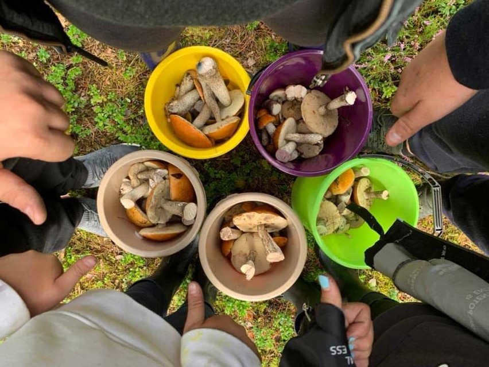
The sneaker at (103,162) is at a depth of 118.9 cm.
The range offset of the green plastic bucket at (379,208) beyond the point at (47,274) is 30.9 cm.
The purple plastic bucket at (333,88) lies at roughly 108.9 cm from the camera.
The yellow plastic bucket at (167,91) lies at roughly 112.4 cm from the camera.
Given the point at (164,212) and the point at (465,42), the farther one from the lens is the point at (164,212).
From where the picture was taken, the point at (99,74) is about 123.7 cm away.
